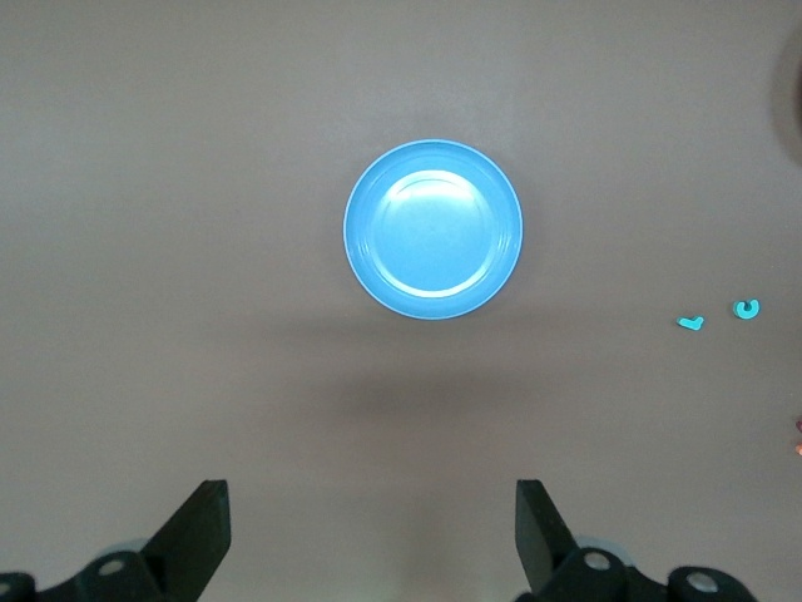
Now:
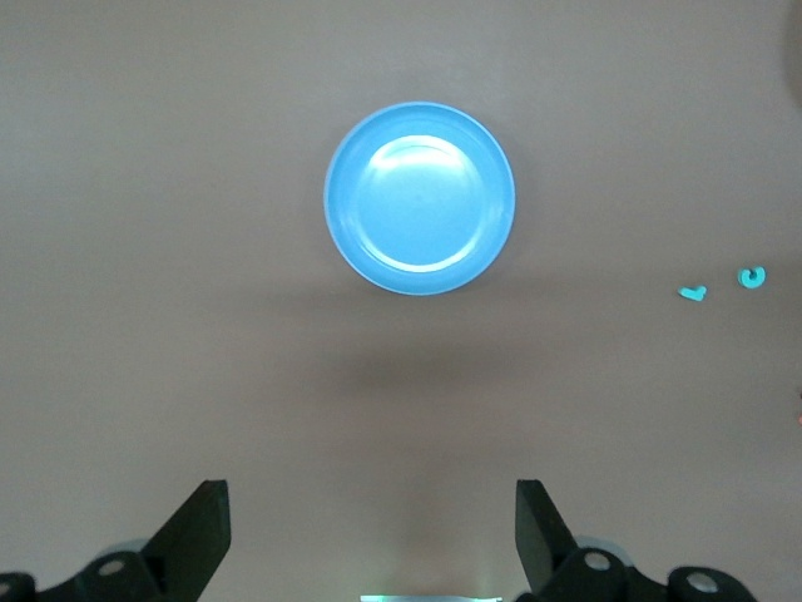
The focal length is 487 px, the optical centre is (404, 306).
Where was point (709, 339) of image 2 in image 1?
[707, 367]
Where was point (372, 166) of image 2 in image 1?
[389, 197]
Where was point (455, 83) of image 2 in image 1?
[468, 123]
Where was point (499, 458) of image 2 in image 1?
[504, 480]
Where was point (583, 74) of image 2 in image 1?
[587, 117]
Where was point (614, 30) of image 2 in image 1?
[615, 79]
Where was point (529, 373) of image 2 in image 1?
[534, 396]
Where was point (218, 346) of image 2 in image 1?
[235, 365]
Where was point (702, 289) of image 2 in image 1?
[699, 319]
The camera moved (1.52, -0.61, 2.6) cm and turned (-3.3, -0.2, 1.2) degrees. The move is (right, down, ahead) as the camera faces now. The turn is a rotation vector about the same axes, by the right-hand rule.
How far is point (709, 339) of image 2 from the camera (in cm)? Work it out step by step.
Match in image 1: (707, 367)
Lens distortion: small
Without the rotation = (707, 367) rotated by (3.3, 0.2, -1.2) degrees = (709, 332)
Shift in y = 332 - 339 = -7 px, too small to triangulate
Estimated depth ≈ 54.9 cm
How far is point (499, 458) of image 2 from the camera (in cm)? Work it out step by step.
Match in image 1: (504, 480)
Lens distortion: small
Without the rotation = (504, 480) rotated by (3.3, 0.2, -1.2) degrees = (507, 447)
Shift in y = 447 - 458 = -11 px
Pixels from centre = 447 - 306 = 141 px
Depth = (focal length · move down - pixels from centre · move ahead) / shift = (487 · (-0.61) - 141 · 2.6) / (-11) = (-297.07 - 366.6) / (-11) = -663.67 / (-11) = 60.3 cm
